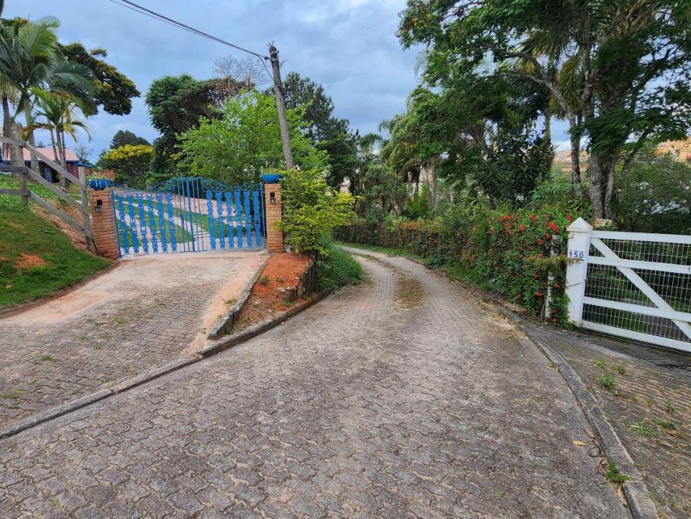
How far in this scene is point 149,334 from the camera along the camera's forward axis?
4.47 meters

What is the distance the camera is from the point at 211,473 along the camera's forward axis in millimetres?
2347

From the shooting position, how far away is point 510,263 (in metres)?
7.52

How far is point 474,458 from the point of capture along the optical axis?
108 inches

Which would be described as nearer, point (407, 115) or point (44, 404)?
point (44, 404)

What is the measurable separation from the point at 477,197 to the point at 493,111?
3.69 m

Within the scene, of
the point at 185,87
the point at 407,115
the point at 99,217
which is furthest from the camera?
the point at 185,87

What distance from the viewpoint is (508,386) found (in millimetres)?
3988

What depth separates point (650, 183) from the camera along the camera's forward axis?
14.5 m

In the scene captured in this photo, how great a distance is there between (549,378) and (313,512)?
3.19 metres

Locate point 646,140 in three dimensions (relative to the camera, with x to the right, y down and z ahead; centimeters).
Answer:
(638, -257, 874)

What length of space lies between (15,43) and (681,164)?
77.8 ft

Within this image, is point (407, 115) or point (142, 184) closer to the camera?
point (407, 115)

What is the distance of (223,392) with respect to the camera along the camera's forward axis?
11.2 ft

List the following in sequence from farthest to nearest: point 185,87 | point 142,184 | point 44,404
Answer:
point 142,184 > point 185,87 > point 44,404

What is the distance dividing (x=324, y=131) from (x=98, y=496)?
92.3 ft

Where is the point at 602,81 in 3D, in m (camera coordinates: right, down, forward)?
(6.22, -4.36, 9.83)

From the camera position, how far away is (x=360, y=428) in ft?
9.85

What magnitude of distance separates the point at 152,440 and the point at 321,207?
5.76m

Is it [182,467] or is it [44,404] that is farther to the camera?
[44,404]

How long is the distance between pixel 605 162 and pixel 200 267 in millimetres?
10821

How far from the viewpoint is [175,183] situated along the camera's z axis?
9.02 metres

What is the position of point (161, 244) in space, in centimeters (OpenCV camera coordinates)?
(-453, -37, 858)
